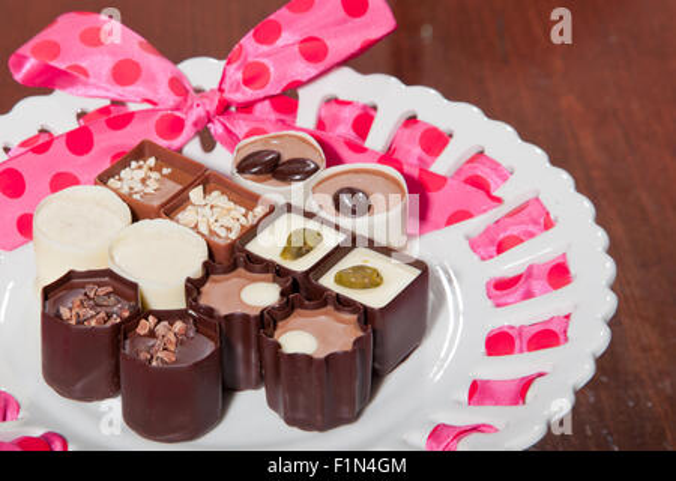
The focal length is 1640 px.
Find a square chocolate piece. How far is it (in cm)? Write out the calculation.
Location: (380, 295)
Edge pixels: (343, 247), (416, 346)
Apparent size = √((416 − 343)² + (346 − 247)²) = 123 px
True size ≈ 3.3 cm
Distance = focal length × true size / apparent size = 1640 × 3.3 / 123 = 44.0 cm
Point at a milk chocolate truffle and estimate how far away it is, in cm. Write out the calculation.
Location: (316, 361)
Edge pixels: (313, 301), (322, 430)
Apparent size = √((322 − 313)² + (430 − 301)²) = 129 px
True size ≈ 3.3 cm
Distance = focal length × true size / apparent size = 1640 × 3.3 / 129 = 42.0 cm
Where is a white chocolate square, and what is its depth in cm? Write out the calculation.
Location: (280, 238)
Edge pixels: (247, 244), (344, 238)
Apparent size = √((344 − 247)² + (244 − 238)²) = 97 px
True size ≈ 2.7 cm
Distance = focal length × true size / apparent size = 1640 × 2.7 / 97 = 45.6 cm
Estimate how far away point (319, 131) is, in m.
0.497
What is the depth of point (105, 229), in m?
0.450
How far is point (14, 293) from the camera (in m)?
0.456
